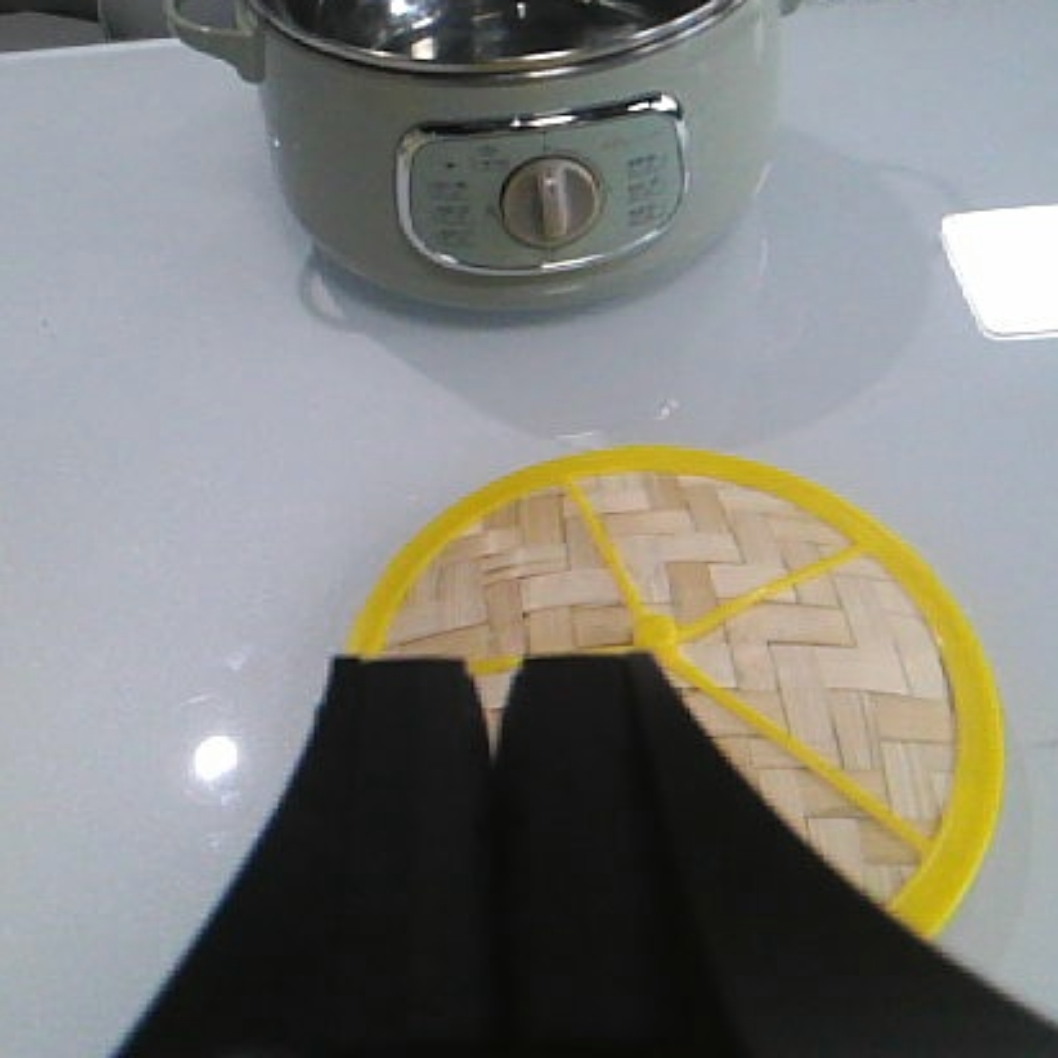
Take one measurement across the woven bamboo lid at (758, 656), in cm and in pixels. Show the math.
True size ≈ 21.0 cm
Opposite edges: (446, 512), (999, 769)
Size in the image = sqrt((999 - 446)^2 + (769 - 512)^2) = 610 px
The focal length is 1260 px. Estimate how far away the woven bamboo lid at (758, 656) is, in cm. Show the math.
Depth = focal length * true size / size in the image = 1260 * 21.0 / 610 = 43.4 cm
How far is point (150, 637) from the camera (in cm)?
48.7
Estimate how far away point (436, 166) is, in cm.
50.9
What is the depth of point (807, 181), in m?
0.649
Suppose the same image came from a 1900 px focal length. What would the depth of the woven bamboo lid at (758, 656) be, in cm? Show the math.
Depth = focal length * true size / size in the image = 1900 * 21.0 / 610 = 65.4 cm
